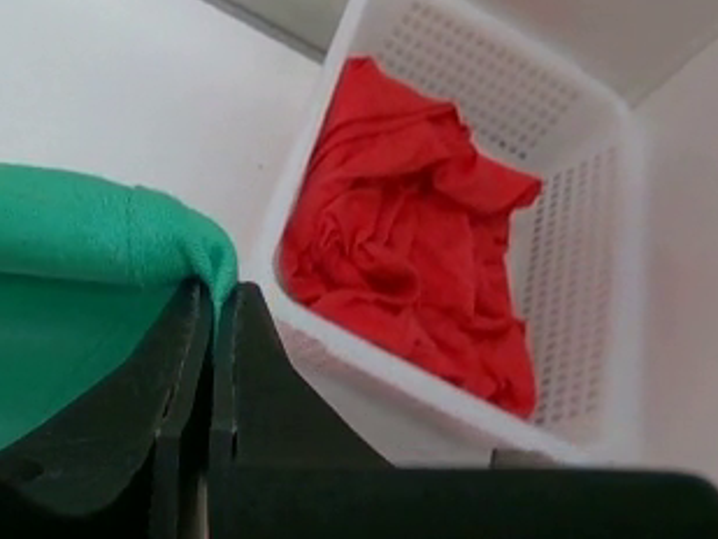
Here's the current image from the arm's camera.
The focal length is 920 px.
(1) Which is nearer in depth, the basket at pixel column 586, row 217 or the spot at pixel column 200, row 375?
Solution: the spot at pixel column 200, row 375
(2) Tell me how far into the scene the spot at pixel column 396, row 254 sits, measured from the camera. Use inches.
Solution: approximately 24.1 in
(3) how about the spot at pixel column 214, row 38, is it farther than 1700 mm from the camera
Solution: no
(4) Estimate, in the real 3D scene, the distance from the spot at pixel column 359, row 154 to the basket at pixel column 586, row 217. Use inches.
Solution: approximately 8.4 in
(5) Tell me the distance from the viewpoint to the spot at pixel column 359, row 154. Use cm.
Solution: approximately 63.1 cm
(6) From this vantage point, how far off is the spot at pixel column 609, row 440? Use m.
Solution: approximately 0.602 m
